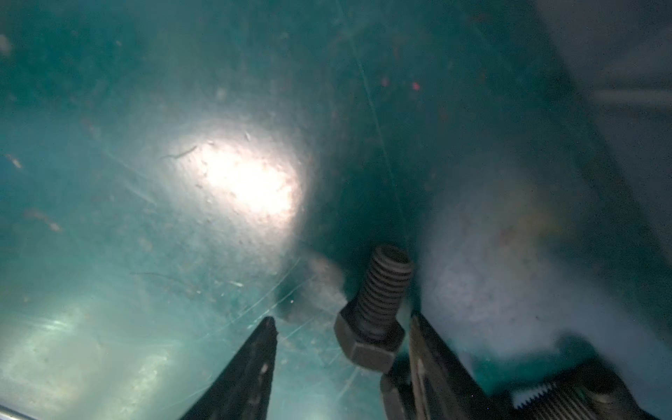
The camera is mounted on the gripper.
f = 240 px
[request] Tell me the actual length of the short black screw at (379, 299). Roughly is fine. Don't use digits.
[reply] three centimetres
